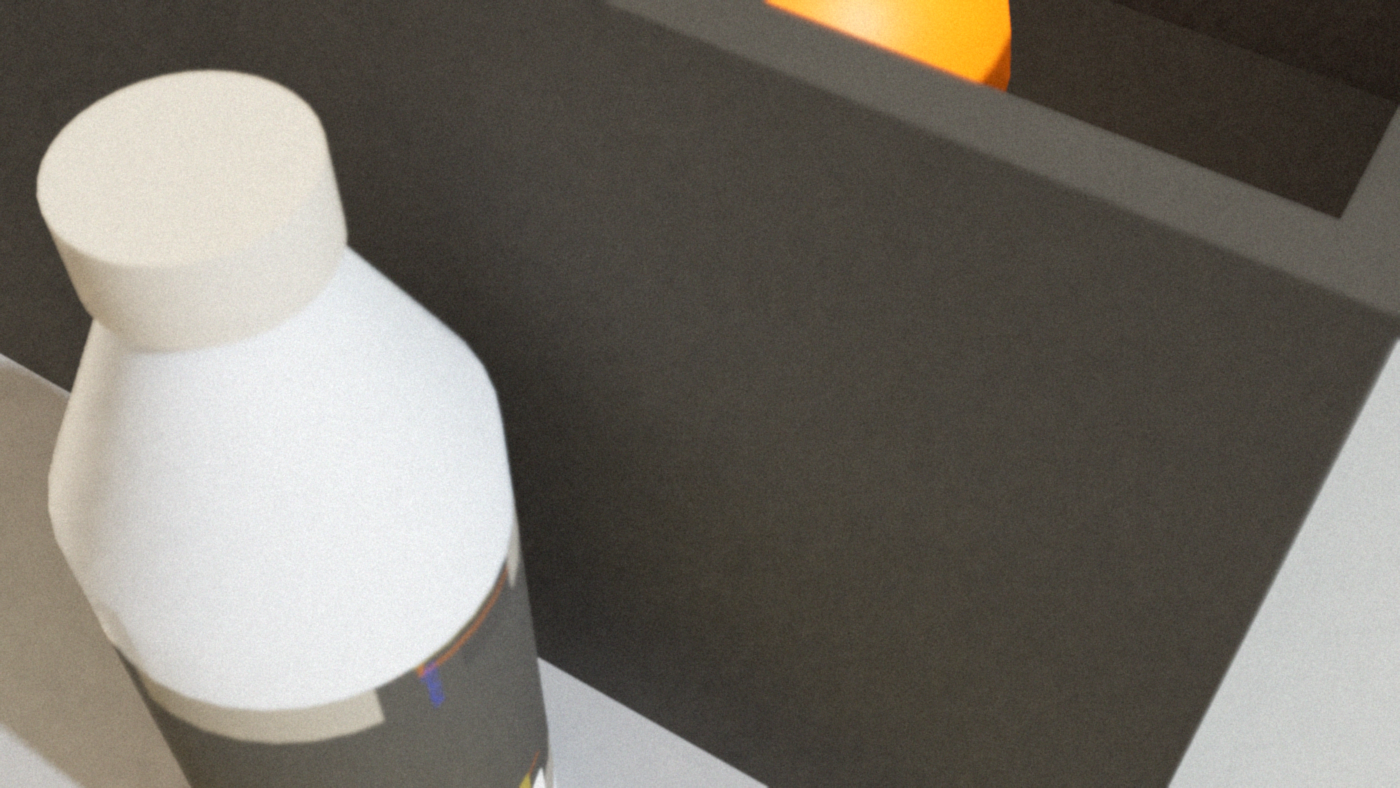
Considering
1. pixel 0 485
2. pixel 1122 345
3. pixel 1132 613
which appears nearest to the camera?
pixel 1122 345

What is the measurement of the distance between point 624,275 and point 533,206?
1.5cm

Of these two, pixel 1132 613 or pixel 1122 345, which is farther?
pixel 1132 613

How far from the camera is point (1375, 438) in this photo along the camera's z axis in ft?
1.175

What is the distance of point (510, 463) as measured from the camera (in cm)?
27.3

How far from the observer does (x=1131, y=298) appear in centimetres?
17.0

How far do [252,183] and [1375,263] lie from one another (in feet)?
0.373

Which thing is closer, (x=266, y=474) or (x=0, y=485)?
(x=266, y=474)

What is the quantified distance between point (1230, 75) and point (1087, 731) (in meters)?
0.253

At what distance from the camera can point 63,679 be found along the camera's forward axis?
0.320 m

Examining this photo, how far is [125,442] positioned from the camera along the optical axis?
18.6 centimetres

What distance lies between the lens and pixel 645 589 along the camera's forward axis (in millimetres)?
277

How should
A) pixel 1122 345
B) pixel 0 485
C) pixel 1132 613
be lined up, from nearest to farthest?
pixel 1122 345
pixel 1132 613
pixel 0 485

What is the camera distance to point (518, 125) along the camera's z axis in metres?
0.207

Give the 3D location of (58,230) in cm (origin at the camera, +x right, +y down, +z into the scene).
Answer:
(-6.6, -1.7, 16.7)

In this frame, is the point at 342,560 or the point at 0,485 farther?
the point at 0,485

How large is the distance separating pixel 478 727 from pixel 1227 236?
12.9 centimetres

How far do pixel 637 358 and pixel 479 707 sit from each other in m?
0.055

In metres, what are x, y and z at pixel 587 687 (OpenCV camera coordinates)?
(-0.022, 0.058, 0.319)

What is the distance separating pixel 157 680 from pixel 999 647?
0.374 feet

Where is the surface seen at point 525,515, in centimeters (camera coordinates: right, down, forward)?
(-3.0, 2.1, 28.3)

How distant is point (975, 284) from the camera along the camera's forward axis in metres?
0.182

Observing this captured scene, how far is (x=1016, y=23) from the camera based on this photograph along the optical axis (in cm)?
44.3
